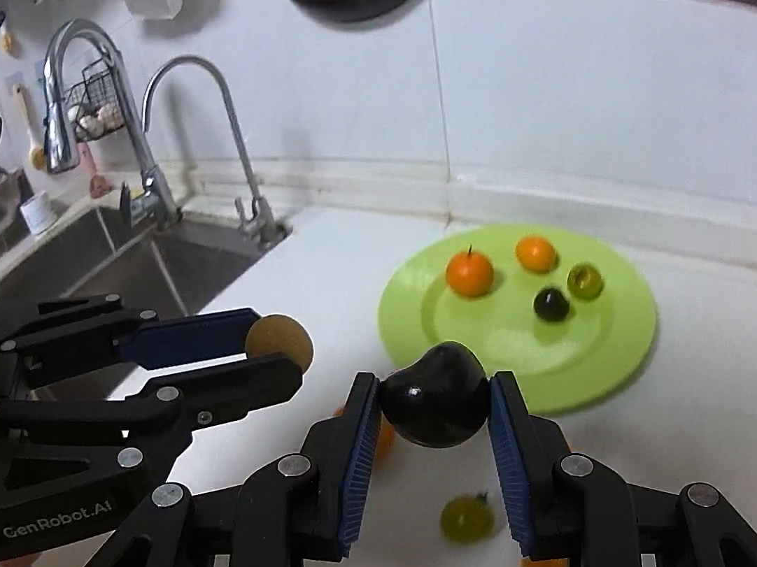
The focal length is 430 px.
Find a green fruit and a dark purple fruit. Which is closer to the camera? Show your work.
Green fruit: pixel (468, 517), depth ≈ 19.0 cm
Dark purple fruit: pixel (436, 400), depth ≈ 10.3 cm
Comparison: 10.3 < 19.0
Closer: dark purple fruit
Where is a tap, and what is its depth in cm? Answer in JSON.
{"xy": [157, 202], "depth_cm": 59.5}
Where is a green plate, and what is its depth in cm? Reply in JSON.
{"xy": [569, 363], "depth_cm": 28.7}
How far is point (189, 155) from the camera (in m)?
0.66
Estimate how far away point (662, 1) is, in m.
0.27
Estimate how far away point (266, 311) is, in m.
0.39
